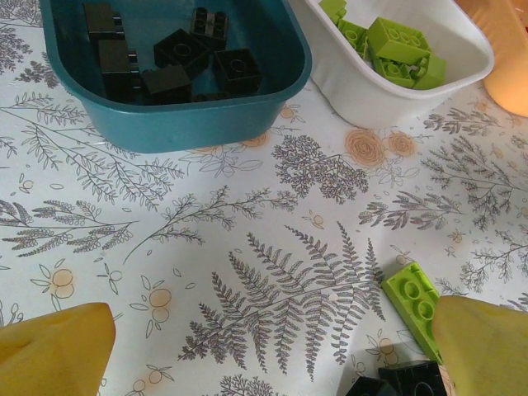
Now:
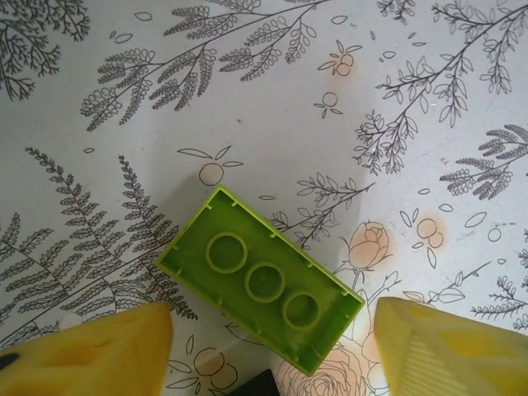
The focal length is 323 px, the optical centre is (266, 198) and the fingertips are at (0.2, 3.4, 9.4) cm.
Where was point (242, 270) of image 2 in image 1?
[418, 300]
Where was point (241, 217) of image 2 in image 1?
[417, 280]
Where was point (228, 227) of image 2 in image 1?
[413, 279]
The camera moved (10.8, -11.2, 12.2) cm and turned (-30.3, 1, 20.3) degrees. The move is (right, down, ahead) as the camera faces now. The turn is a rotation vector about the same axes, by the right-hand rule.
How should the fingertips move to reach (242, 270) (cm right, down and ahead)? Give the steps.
Same point in image 1: (418, 300)
Lens distortion: small
Corrected for the turn = (418, 300) rotated by (30.3, -1, -20.3) degrees = (409, 69)
Shift in y = 69 - 270 = -201 px
Pixels from centre = 69 - 198 = -129 px
Depth = (focal length × move down - pixels from centre × move ahead) / shift = (323 × (-11.2) - (-129) × 12.2) / (-201) = (-3617.6 - (-1573.8)) / (-201) = -2043.8 / (-201) = 10.2 cm
Right of the camera = (x - centre x) × depth / focal length = (242 - 266) × 10.2 / 323 = -0.8 cm
Down from the camera = (y - centre y) × depth / focal length = (270 - 198) × 10.2 / 323 = 2.3 cm
Offset = (right, down, depth) - fingertips = (-0.8, 2.3, 10.2) - (0.2, 3.4, 9.4) = (-1.0, -1.1, 0.8) cm
Is that point where the fingertips would close? maybe
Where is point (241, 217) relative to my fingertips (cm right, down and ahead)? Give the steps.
Same point in image 1: (417, 280)
Lens distortion: small
Corrected for the turn = (417, 280) rotated by (30.3, -1, -20.3) degrees = (406, 48)
Shift in y = 48 - 217 = -169 px
Pixels from centre = 48 - 198 = -150 px
Depth = (focal length × move down - pixels from centre × move ahead) / shift = (323 × (-11.2) - (-150) × 12.2) / (-169) = (-3617.6 - (-1830)) / (-169) = -1787.6 / (-169) = 10.6 cm
Right of the camera = (x - centre x) × depth / focal length = (241 - 266) × 10.6 / 323 = -0.8 cm
Down from the camera = (y - centre y) × depth / focal length = (217 - 198) × 10.6 / 323 = 0.6 cm
Offset = (right, down, depth) - fingertips = (-0.8, 0.6, 10.6) - (0.2, 3.4, 9.4) = (-1.0, -2.8, 1.2) cm
Is that point where the fingertips would close? no
